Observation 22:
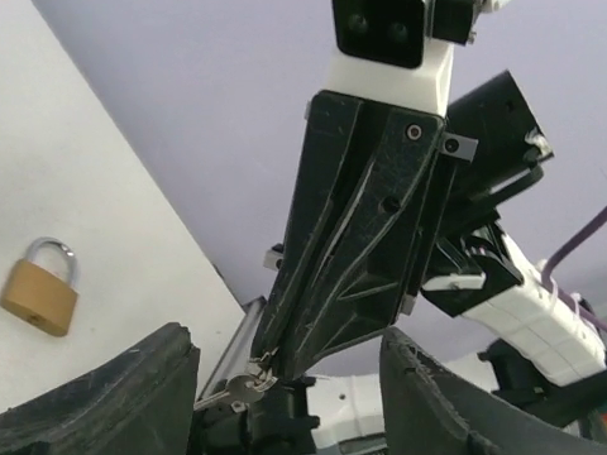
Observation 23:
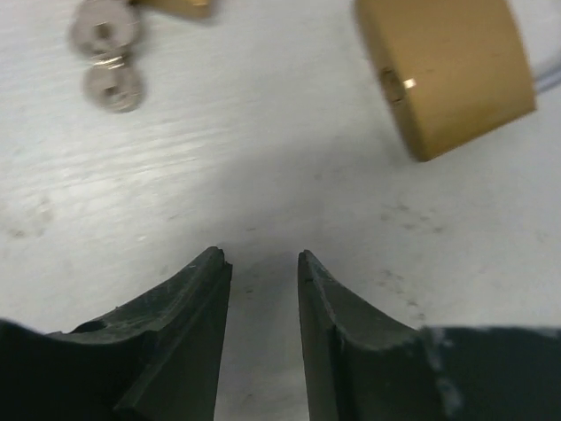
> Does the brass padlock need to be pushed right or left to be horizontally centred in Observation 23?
left
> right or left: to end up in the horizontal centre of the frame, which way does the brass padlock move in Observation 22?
right
